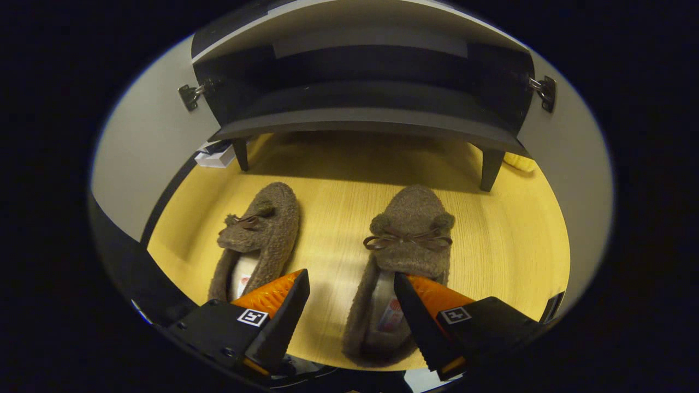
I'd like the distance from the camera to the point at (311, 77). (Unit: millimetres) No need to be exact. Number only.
319
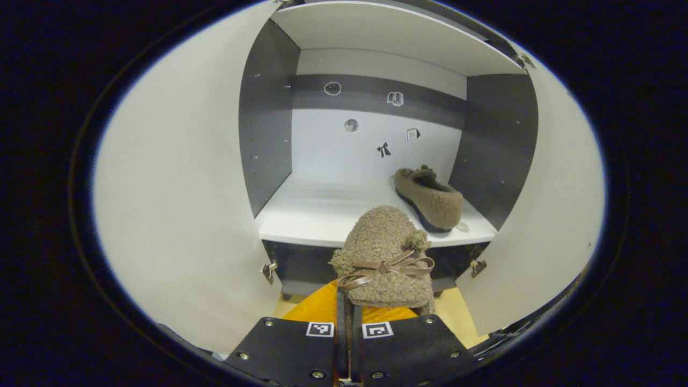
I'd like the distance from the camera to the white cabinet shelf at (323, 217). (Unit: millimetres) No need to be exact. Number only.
367
